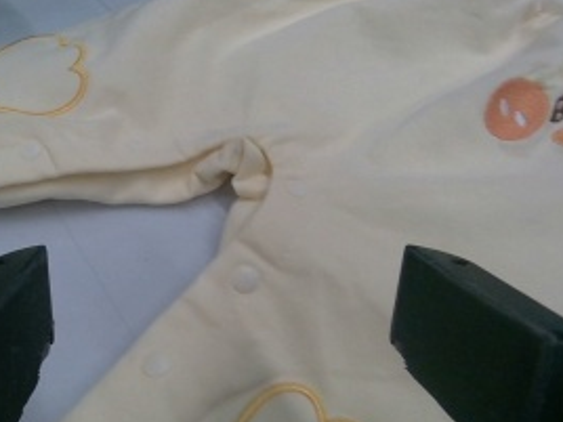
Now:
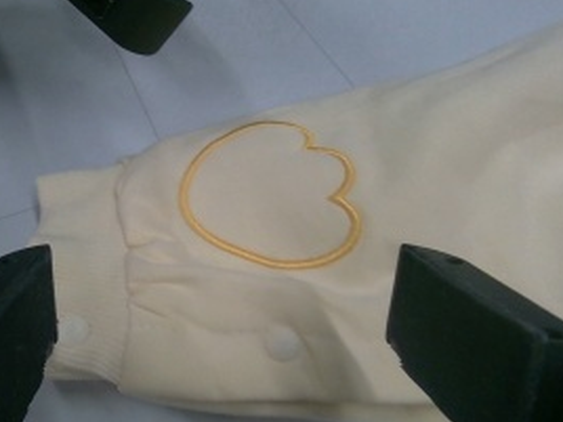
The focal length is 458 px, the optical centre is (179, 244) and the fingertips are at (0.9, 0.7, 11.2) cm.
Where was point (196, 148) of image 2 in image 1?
out of view
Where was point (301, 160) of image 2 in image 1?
[53, 52]
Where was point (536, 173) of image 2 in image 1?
[219, 45]
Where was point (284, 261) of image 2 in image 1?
[40, 112]
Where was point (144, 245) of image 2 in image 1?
out of view
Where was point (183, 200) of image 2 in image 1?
out of view
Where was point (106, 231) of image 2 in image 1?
out of view
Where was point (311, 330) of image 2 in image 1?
[51, 140]
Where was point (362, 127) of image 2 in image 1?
[101, 29]
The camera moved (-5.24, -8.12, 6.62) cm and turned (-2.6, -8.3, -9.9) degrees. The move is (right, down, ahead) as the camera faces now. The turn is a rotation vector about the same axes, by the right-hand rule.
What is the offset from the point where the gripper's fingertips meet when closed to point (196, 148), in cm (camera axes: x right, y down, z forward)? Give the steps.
Same point in image 1: out of view, so can't triangulate
Depth by eye ≈ 16.6 cm
Right of the camera = (x - centre x) · depth / focal length = (196 - 179) · 16.6 / 458 = 0.6 cm
Down from the camera = (y - centre y) · depth / focal length = (148 - 244) · 16.6 / 458 = -3.5 cm
Offset = (right, down, depth) - fingertips = (0.6, -3.5, 16.6) - (0.9, 0.7, 11.2) = (-0.3, -4.2, 5.4) cm
Between the fingers? no
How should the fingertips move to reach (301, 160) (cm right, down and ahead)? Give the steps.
Same point in image 1: (53, 52)
Lens distortion: small
With the camera's turn undone = (53, 52) rotated by (2.6, 8.3, 9.9) degrees = (156, 19)
Parallax in x = 156 - 301 = -145 px
Pixels from centre = 156 - 179 = -23 px
Depth = (focal length · move right - pixels from centre · move ahead) / parallax = (458 · (-5.24) - (-23) · 6.62) / (-145) = (-2399.92 - (-152.26)) / (-145) = -2247.66 / (-145) = 15.5 cm
Right of the camera = (x - centre x) · depth / focal length = (301 - 179) · 15.5 / 458 = 4.1 cm
Down from the camera = (y - centre y) · depth / focal length = (160 - 244) · 15.5 / 458 = -2.8 cm
Offset = (right, down, depth) - fingertips = (4.1, -2.8, 15.5) - (0.9, 0.7, 11.2) = (3.2, -3.5, 4.3) cm
Between the fingers? no
